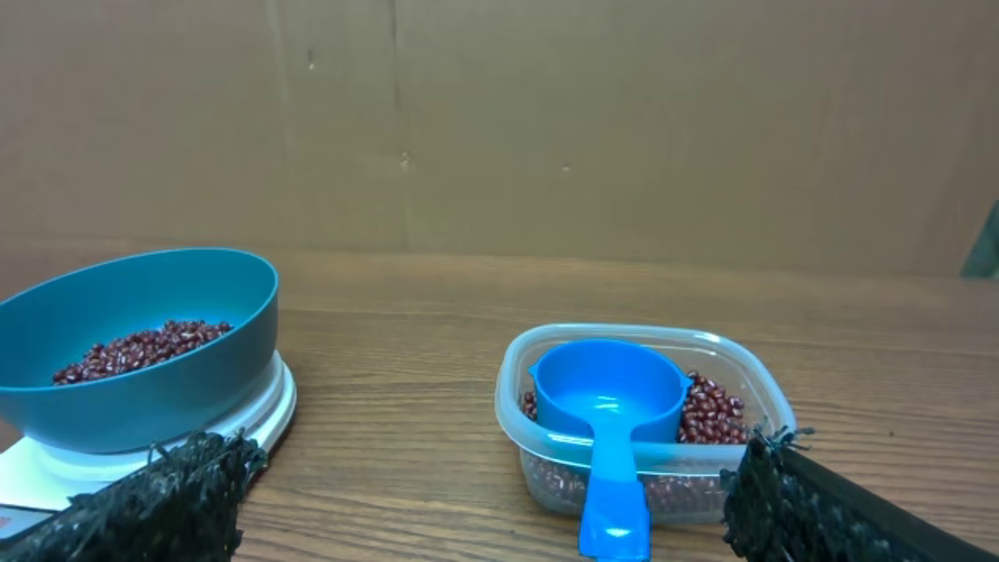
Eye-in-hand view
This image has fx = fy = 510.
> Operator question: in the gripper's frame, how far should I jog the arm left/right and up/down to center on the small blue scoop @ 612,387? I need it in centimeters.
right: 7.7 cm, then down: 13.4 cm
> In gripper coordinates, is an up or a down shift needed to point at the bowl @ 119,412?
down
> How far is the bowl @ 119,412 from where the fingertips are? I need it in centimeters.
25.6 cm
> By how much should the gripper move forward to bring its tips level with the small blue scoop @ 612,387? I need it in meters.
0.203 m
